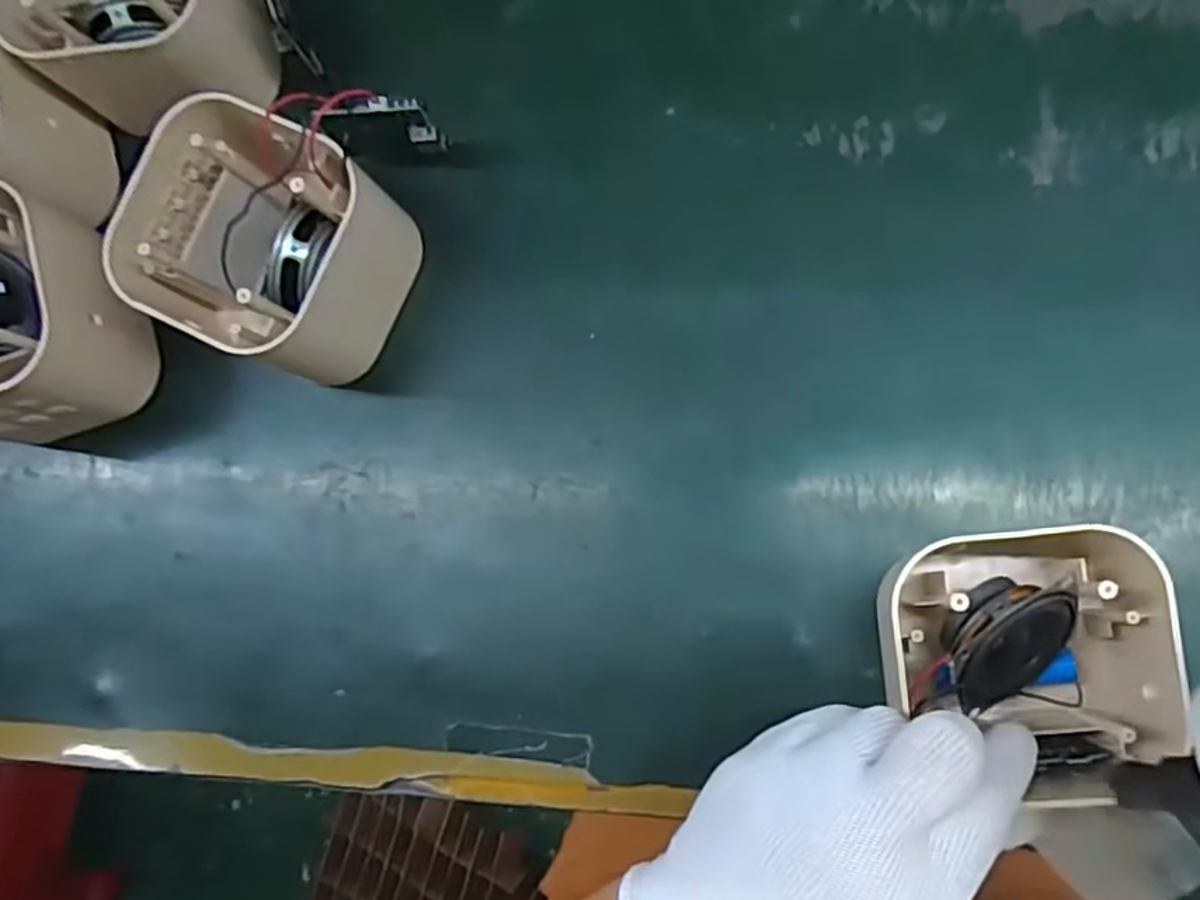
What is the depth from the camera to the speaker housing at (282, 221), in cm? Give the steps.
Edges: (130, 175), (403, 306)
Actual size across the view ≈ 12.4 cm
Size in pixels = sqrt((403 - 130)^2 + (306 - 175)^2) = 303 px
Focal length ≈ 820 px
Depth = focal length * actual size / size in pixels = 820 * 12.4 / 303 = 33.6 cm
